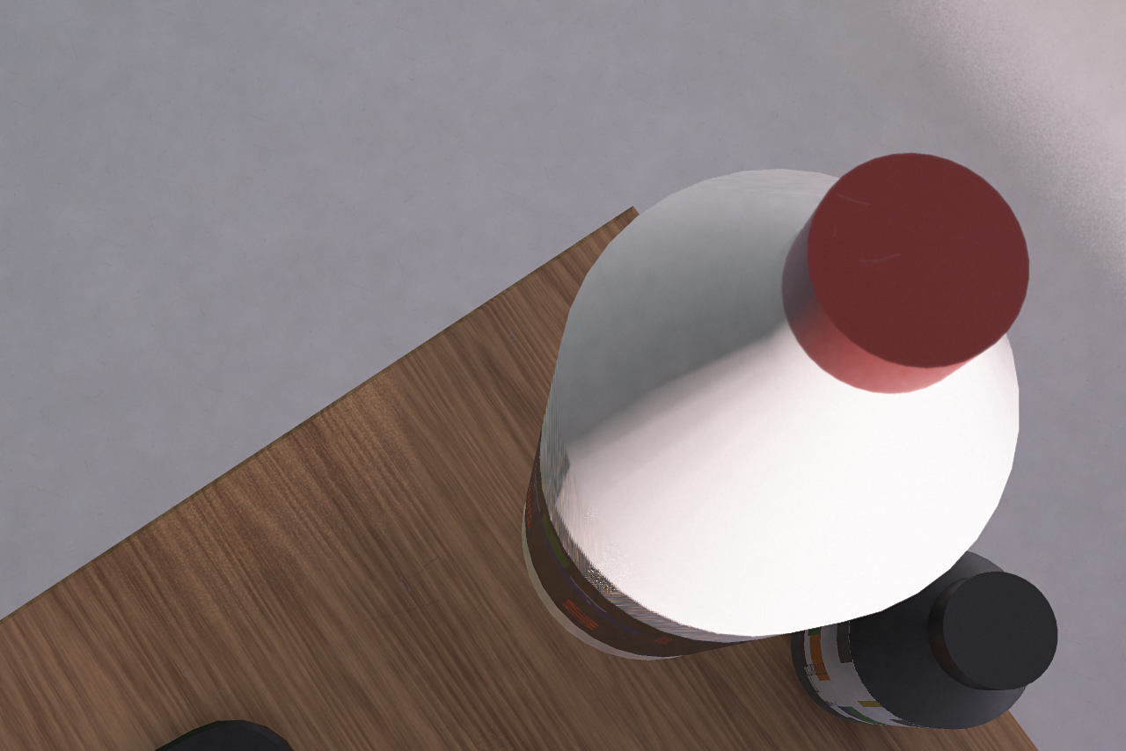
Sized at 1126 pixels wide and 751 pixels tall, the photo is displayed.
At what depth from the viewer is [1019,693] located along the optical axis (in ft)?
1.266

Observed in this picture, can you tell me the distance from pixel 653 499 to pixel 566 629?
0.806ft

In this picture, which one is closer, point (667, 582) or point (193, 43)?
point (667, 582)

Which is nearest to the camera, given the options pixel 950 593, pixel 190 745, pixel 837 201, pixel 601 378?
pixel 837 201

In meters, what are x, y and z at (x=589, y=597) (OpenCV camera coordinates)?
(0.007, 0.056, 0.348)

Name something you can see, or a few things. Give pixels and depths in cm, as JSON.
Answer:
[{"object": "bottle", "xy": [933, 652], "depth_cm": 36.2}]

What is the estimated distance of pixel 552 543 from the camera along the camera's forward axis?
346 millimetres

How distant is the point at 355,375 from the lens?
4.359 ft

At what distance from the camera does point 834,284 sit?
0.181 meters

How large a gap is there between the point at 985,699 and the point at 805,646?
91 mm

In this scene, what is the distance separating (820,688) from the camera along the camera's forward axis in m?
0.452

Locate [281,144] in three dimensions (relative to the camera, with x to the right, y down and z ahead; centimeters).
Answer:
(-28.2, -23.1, 137.8)

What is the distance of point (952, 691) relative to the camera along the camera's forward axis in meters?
0.370

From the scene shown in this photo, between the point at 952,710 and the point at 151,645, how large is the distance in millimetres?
262

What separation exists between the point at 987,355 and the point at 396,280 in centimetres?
115.5

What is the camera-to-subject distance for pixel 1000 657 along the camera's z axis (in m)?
0.351

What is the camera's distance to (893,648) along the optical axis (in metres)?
0.379
